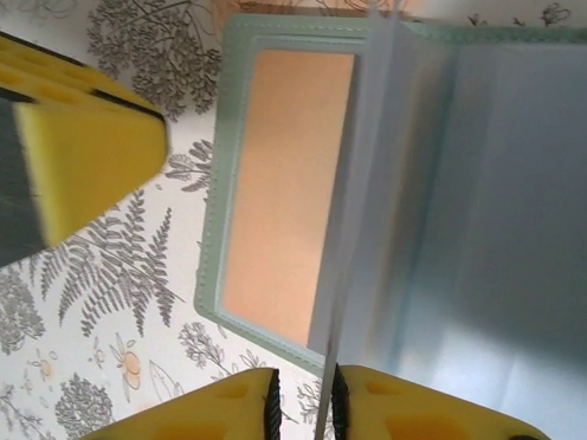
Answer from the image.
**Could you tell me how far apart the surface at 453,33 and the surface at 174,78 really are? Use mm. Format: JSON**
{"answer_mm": 103}

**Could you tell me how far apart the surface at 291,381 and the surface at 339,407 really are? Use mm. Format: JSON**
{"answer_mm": 80}

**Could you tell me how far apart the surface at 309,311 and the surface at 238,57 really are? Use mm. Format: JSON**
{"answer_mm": 82}

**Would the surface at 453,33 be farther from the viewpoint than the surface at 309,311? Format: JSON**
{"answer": false}

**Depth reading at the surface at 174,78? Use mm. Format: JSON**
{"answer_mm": 173}

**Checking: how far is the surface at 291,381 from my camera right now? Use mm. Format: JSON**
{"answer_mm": 159}

